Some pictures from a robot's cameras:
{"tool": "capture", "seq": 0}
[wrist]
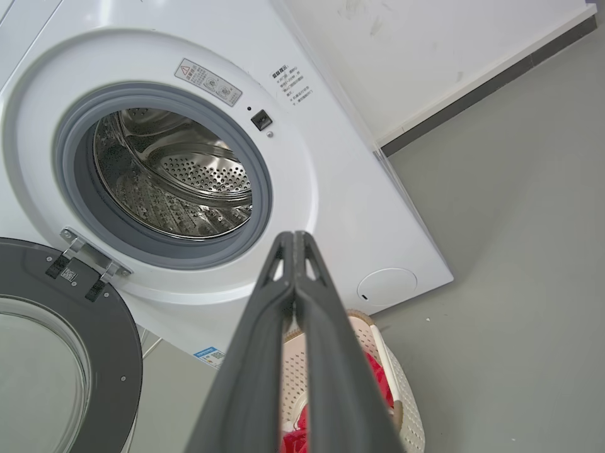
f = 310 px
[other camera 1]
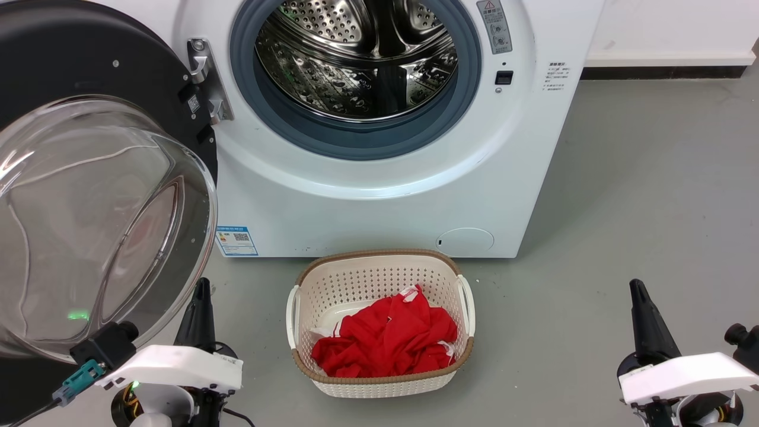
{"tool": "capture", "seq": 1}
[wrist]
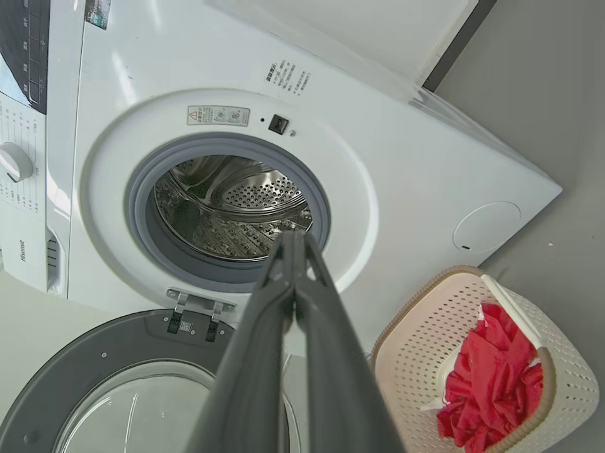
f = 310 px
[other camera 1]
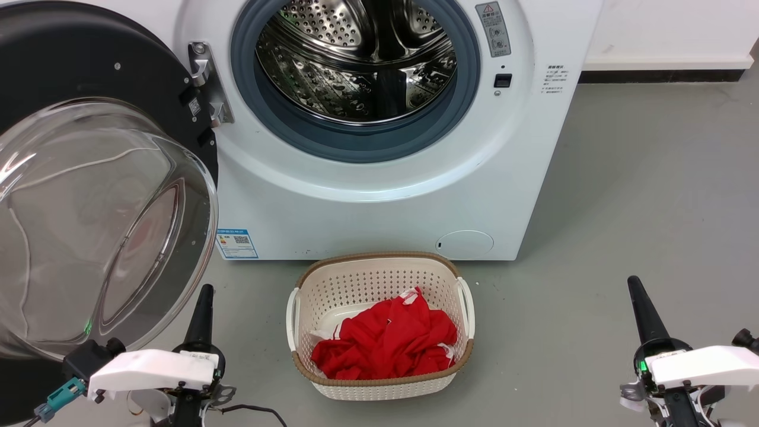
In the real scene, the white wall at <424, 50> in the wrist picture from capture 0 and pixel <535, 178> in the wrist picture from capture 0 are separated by 0.466m, point to point.
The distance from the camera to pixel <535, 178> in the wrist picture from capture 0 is 0.670m.
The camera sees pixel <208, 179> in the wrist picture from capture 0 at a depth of 0.885m.
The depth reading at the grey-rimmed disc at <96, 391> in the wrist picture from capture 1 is 0.487m.
